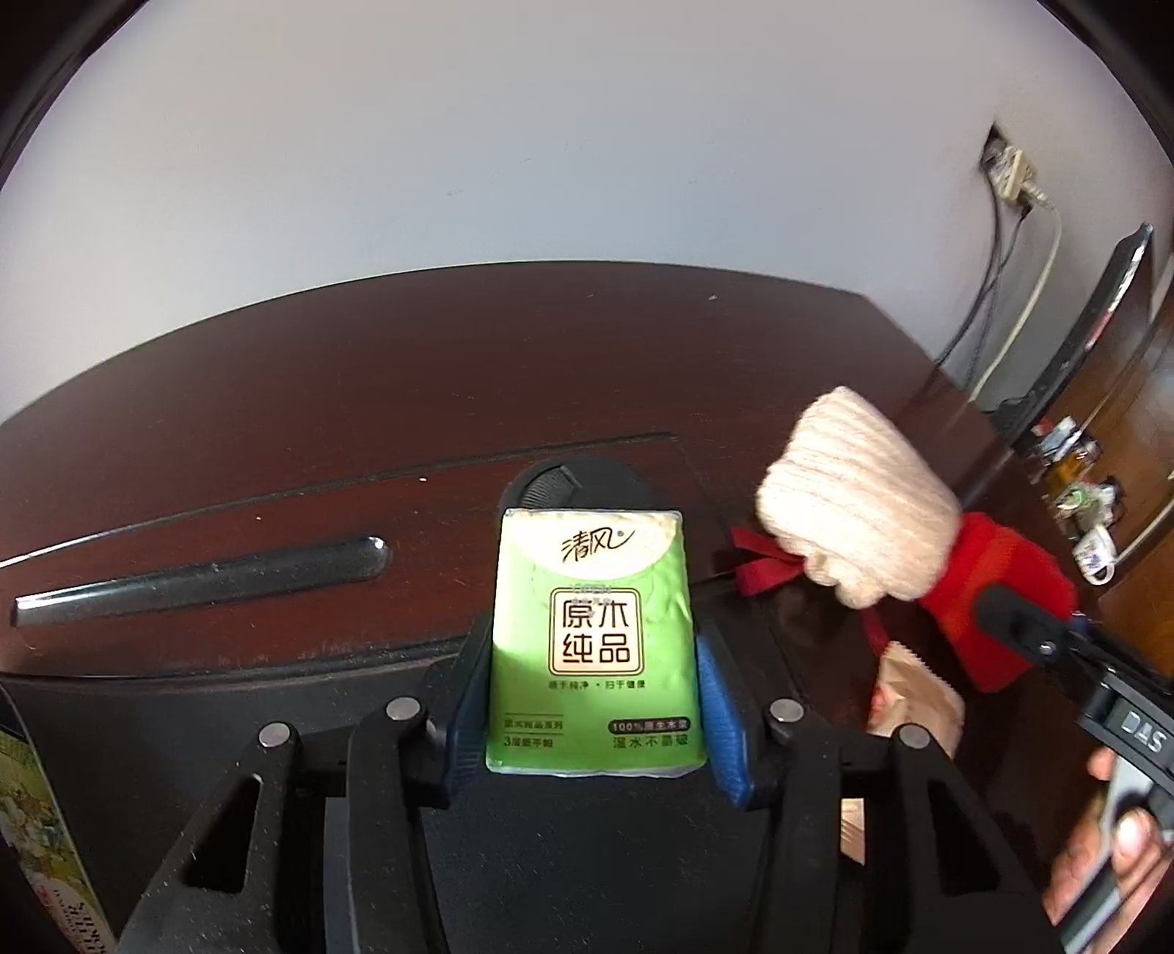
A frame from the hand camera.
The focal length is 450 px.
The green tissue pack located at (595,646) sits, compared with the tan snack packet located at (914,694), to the left in the photo.
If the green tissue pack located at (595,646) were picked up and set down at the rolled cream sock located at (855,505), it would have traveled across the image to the right.
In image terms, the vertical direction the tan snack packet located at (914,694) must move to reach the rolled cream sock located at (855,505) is up.
